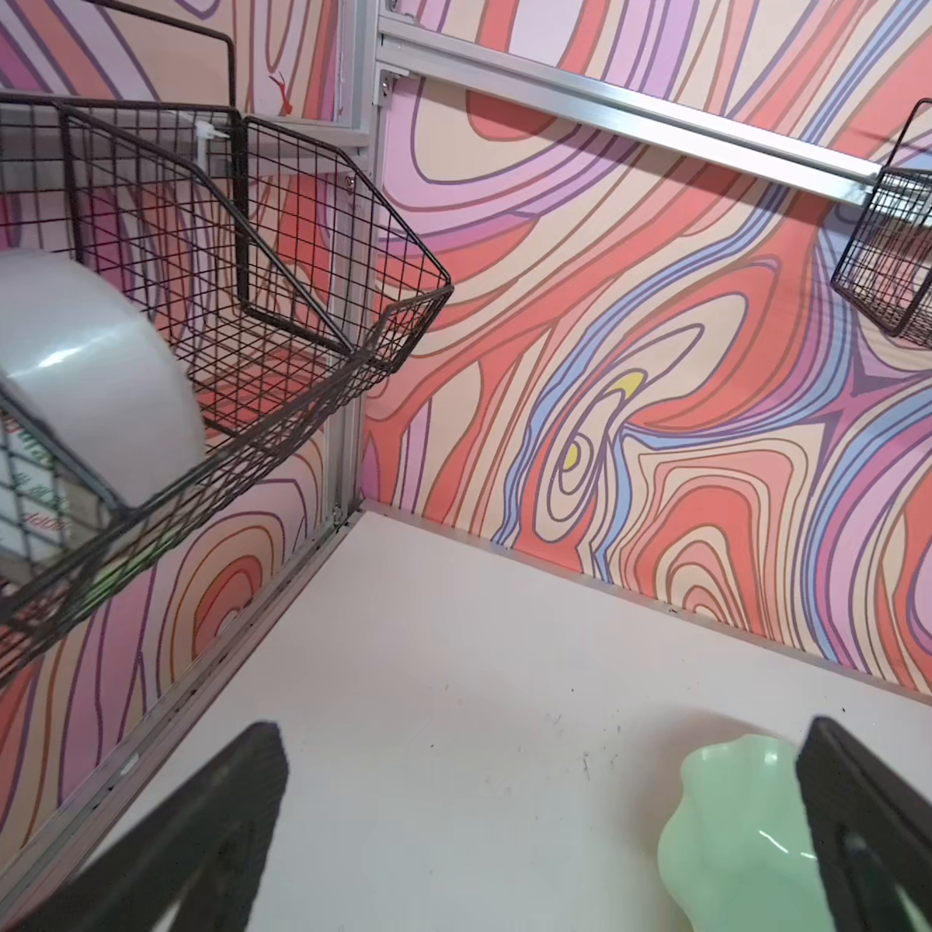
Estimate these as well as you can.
Prompt: Which direction, right or left, gets the bowl at column 735, row 824 over to the white tape roll at column 25, row 379?
Response: left

Prompt: Vertically in the image, from the bowl at column 735, row 824 to the white tape roll at column 25, row 379: up or down?
Response: up

Prompt: Taking the bowl at column 735, row 824 as the reference, is the white tape roll at column 25, row 379 closer or farther from the camera's point of view?
Response: closer

